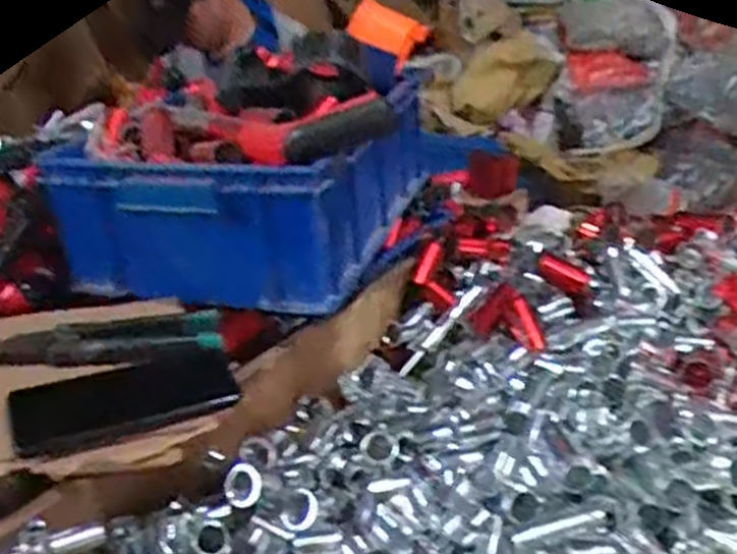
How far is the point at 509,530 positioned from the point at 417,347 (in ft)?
1.13

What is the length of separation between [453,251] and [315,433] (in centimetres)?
31.5

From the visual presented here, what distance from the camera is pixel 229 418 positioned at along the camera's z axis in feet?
2.24

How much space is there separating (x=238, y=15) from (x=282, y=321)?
1359 mm

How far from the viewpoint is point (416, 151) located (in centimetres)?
100.4

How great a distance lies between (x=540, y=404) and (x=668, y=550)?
0.19m

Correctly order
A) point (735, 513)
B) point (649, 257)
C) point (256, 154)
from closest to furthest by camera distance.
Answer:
point (735, 513) → point (256, 154) → point (649, 257)

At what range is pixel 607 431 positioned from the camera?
64.1 cm

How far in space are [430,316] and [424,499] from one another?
32.3 centimetres

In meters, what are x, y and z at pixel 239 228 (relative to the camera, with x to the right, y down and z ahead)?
(-0.120, -0.045, 0.736)

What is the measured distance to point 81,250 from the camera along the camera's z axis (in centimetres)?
77.8

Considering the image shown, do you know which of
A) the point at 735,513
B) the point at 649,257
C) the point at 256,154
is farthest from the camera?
the point at 649,257

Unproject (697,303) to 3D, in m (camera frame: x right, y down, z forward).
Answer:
(0.357, 0.029, 0.854)

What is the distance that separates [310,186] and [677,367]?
0.38m

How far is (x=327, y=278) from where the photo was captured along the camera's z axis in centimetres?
74.3

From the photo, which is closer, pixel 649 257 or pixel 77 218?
pixel 77 218

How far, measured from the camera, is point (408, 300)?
92.3 centimetres

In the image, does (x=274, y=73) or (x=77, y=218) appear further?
(x=274, y=73)

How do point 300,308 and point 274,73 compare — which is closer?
point 300,308

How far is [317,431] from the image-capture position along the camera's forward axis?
0.74m

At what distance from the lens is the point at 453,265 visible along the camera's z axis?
0.94 meters

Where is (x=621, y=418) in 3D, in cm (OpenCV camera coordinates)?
(20.8, 11.6, 64.7)

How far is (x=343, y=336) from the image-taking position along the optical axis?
0.81m
